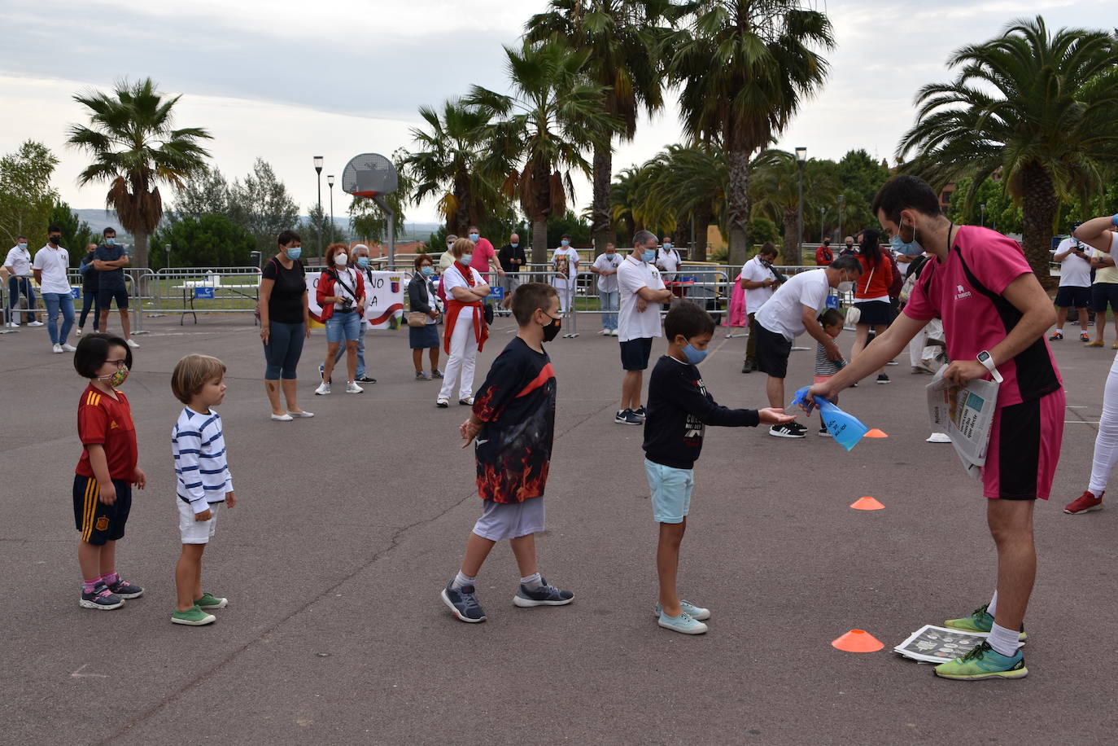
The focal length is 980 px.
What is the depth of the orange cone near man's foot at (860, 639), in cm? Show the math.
Opposite edges: (831, 643), (883, 643)
True size ≈ 22.1 cm
Size in the image = 883 − 831 = 52 px
Depth = focal length × true size / size in the image = 980 × 22.1 / 52 = 416.5 cm
